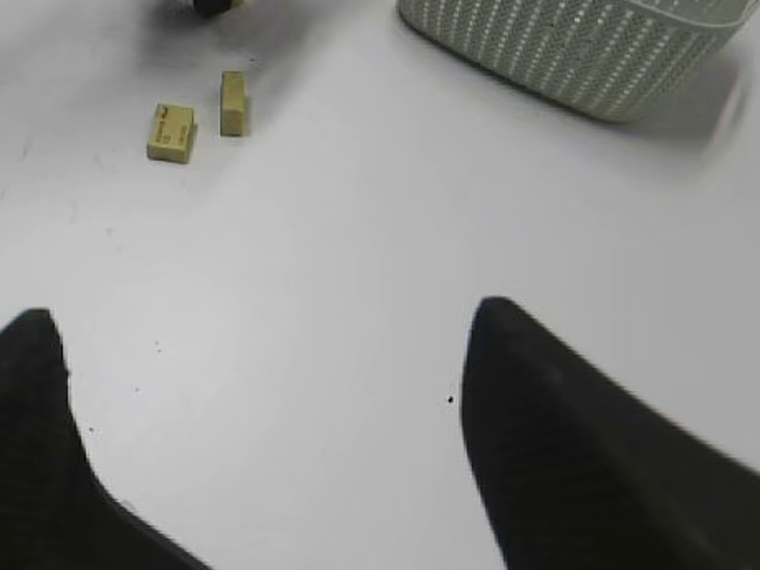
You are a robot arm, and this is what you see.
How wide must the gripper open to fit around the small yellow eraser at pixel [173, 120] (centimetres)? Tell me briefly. The small yellow eraser at pixel [173, 120] has a width of 2.2 cm.
